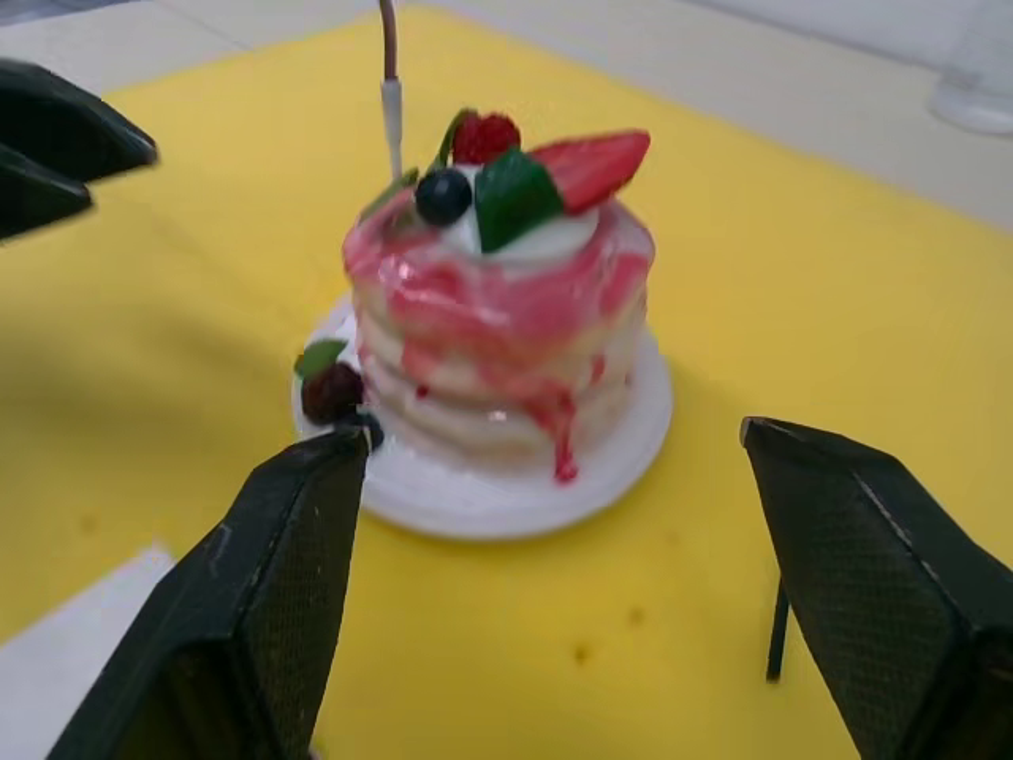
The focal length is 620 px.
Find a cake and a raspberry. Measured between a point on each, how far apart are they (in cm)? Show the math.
Cake: at (497, 268), depth ~ 14.6 cm
Raspberry: at (483, 138), depth ~ 15.9 cm
Offset in the image plane ~ 3.6 cm
Depth offset = 15.9 - 14.6 = 1.3 cm
Total distance = sqrt(offset in the image plane**2 + depth offset**2) = sqrt(3.6**2 + 1.3**2) = 3.8 cm
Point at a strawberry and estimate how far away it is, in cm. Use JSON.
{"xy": [589, 167], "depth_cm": 15.1}
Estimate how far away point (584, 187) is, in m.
0.15
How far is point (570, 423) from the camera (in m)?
0.17
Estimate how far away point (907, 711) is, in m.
0.06
